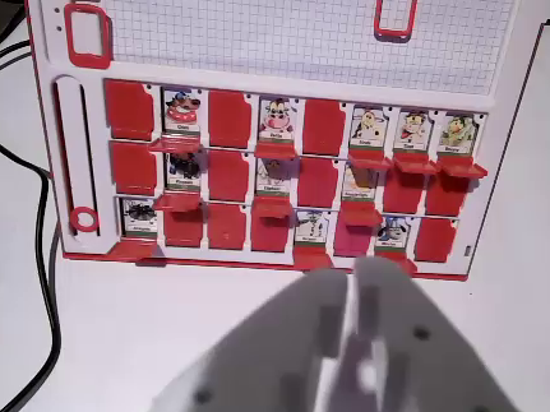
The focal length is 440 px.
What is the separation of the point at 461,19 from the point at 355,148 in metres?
0.102

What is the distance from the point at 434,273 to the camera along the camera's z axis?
34.6cm

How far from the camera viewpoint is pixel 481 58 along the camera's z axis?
28.4cm

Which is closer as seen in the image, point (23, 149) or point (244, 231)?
point (244, 231)

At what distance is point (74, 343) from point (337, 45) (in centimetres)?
27.3

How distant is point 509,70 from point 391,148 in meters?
0.089

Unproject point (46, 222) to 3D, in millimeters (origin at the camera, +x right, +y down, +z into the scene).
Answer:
(-179, 14, 359)

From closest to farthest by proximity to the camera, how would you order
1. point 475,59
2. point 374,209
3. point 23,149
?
point 475,59, point 374,209, point 23,149

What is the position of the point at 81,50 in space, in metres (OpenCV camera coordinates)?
(-0.119, -0.096, 0.286)

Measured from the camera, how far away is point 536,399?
0.314 m

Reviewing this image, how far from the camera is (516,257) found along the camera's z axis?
36.3cm

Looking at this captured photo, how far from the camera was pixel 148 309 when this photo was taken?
1.092 ft

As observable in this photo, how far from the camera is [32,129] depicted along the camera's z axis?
39.7 cm

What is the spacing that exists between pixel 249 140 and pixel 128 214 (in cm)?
10.5

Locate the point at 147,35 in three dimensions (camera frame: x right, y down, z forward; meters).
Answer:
(-0.078, -0.105, 0.282)

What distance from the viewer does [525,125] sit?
0.426 meters

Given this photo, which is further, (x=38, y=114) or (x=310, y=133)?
(x=38, y=114)

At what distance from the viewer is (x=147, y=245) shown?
33.6cm

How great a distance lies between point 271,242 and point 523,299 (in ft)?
0.695

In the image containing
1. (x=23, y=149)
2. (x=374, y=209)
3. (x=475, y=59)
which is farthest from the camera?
(x=23, y=149)

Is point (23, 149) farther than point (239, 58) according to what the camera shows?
Yes

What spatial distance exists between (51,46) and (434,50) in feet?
0.783

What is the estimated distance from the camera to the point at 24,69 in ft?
1.401
